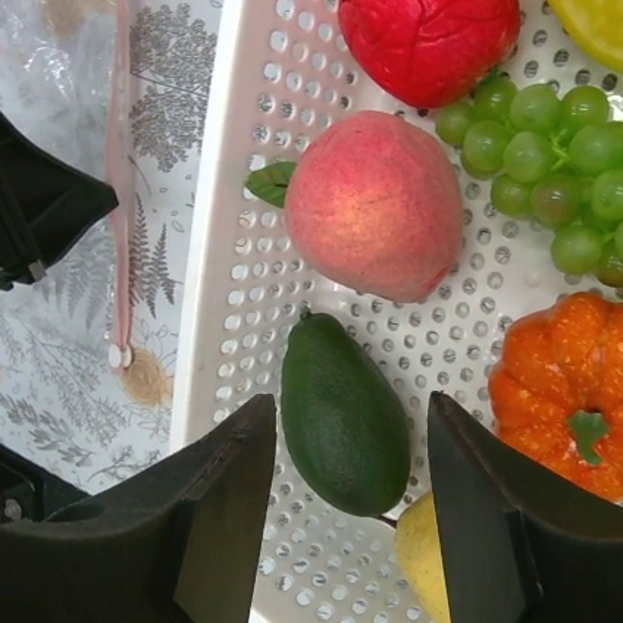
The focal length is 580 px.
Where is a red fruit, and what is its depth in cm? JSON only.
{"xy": [429, 24], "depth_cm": 19.6}
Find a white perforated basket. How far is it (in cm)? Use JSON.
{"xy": [216, 268], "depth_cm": 23.8}
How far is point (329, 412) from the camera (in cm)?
25.8
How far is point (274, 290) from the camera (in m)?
0.276
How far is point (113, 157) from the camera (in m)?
0.359
